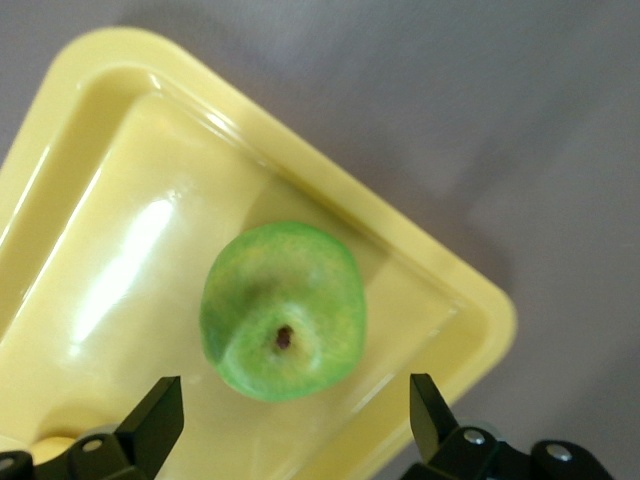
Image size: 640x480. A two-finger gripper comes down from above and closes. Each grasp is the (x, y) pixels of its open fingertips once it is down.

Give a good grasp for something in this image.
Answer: [[185, 302], [377, 293]]

